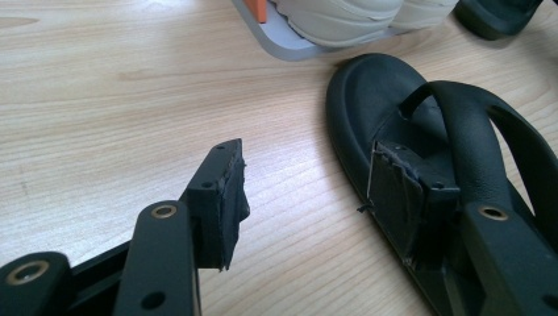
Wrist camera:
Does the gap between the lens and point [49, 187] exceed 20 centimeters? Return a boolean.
False
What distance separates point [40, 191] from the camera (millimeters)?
137
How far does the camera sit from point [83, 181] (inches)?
5.7
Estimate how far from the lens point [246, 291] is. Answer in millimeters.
145
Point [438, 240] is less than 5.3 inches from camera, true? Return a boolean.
True
